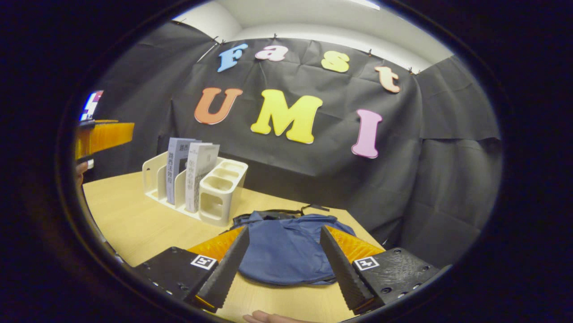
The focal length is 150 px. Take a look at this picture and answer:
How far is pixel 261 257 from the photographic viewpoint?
0.267 metres

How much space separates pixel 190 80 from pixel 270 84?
1.961ft

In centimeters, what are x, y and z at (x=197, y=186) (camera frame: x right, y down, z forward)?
(-27.0, 4.0, 40.7)

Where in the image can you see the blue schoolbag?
(286, 247)

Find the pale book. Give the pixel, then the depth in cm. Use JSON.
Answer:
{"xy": [200, 173], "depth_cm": 41.0}

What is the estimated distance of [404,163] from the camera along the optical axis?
26.17 inches

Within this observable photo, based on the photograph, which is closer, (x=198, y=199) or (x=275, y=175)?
(x=198, y=199)

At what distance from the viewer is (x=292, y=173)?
0.770 metres

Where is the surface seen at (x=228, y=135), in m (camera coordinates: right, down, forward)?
(-0.323, -0.265, 0.793)

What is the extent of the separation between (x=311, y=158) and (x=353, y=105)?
1.471 feet

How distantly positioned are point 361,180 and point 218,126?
2.995ft

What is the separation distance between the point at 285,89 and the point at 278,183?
0.632 metres

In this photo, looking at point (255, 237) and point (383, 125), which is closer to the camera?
point (255, 237)

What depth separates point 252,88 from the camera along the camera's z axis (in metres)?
0.765

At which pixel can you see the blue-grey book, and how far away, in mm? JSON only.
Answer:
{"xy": [175, 169], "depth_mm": 386}

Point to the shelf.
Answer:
(154, 173)

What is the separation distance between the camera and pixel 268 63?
2.406 feet

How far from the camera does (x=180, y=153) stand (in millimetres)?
390

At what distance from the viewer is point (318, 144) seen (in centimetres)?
74.2

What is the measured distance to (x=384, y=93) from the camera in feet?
2.108

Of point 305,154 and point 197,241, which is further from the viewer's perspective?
point 305,154
